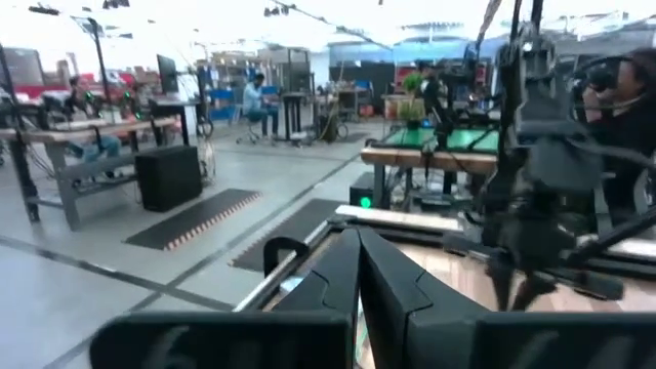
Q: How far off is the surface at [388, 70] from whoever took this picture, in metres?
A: 5.3
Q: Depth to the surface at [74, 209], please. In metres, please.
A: 2.9
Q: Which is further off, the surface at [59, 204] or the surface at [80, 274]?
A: surface at [59, 204]
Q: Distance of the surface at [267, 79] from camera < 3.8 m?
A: No.
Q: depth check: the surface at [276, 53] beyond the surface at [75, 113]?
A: Yes.
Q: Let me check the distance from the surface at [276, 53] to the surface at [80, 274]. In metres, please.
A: 4.4
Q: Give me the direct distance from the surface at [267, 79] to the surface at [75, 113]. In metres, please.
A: 3.0
